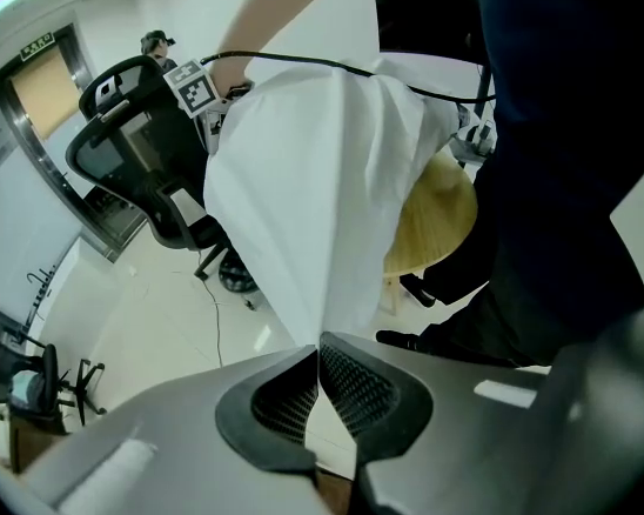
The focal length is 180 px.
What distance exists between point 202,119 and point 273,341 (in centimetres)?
95.0

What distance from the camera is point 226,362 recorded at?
823 millimetres

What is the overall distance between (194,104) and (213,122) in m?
0.063

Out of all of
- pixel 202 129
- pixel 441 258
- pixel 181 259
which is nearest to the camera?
pixel 441 258

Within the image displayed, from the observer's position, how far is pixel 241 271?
84.8 cm

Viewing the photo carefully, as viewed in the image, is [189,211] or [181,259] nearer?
[189,211]

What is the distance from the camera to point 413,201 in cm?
31.1

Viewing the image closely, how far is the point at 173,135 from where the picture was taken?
1.321 ft

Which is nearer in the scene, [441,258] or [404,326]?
[441,258]

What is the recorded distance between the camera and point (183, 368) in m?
0.801

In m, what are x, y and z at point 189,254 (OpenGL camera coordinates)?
(-1.091, 0.016, -1.262)

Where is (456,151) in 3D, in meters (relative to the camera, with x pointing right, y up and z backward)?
(0.602, 0.466, -0.604)

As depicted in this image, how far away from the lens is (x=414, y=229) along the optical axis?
0.892 feet

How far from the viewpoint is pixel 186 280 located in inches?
44.80

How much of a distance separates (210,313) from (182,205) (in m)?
0.722

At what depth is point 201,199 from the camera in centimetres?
60.1

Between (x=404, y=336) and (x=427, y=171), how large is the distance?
2.249 feet

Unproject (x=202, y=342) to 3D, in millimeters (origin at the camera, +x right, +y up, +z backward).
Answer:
(-709, -519, -890)

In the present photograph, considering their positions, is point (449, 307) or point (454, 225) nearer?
point (454, 225)

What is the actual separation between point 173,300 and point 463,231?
1.603 meters

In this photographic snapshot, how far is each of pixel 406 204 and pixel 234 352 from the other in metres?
1.045

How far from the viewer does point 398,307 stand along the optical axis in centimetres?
88.1

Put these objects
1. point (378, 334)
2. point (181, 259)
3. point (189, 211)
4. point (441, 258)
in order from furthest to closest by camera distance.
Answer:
point (181, 259) → point (378, 334) → point (189, 211) → point (441, 258)
